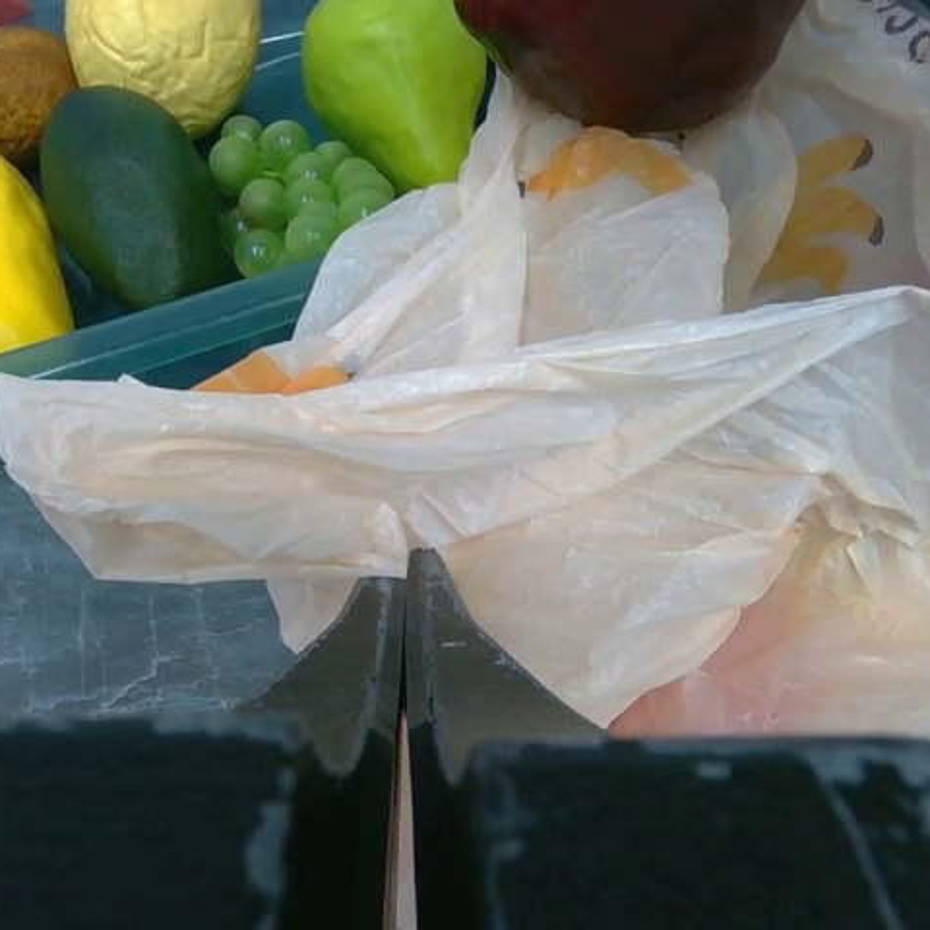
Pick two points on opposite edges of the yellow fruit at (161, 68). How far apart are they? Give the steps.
Real size ≈ 6.5 cm
Edge pixels: (76, 68), (252, 68)
Size in pixels = 252 − 76 = 176 px
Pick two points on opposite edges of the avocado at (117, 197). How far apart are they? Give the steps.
Real size ≈ 5.5 cm
Edge pixels: (49, 220), (205, 168)
Size in pixels = √((205 − 49)² + (220 − 168)²) = 164 px
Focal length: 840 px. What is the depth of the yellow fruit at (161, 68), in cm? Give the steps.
Distance = focal length × real size / size in pixels = 840 × 6.5 / 176 = 31.0 cm
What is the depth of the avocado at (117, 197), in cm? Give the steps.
Distance = focal length × real size / size in pixels = 840 × 5.5 / 164 = 28.2 cm
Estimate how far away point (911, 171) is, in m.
0.200
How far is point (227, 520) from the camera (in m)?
0.146
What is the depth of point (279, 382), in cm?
16.2
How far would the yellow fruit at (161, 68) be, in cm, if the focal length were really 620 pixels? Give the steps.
Distance = focal length × real size / size in pixels = 620 × 6.5 / 176 = 22.9 cm
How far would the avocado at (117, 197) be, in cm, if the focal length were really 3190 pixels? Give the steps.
Distance = focal length × real size / size in pixels = 3190 × 5.5 / 164 = 107.0 cm
